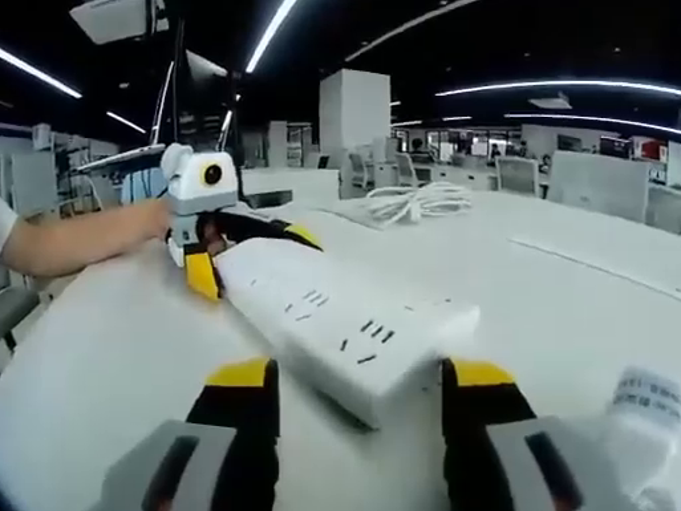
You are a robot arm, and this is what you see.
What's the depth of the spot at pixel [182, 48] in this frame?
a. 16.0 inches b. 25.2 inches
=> b. 25.2 inches
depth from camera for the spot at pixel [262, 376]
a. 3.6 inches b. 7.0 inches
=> a. 3.6 inches
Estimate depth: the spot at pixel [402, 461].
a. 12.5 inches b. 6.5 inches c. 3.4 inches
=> c. 3.4 inches
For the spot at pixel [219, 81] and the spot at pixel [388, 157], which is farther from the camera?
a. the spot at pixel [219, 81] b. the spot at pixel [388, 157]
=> b. the spot at pixel [388, 157]
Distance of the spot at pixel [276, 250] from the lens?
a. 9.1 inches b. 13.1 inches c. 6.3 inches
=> a. 9.1 inches
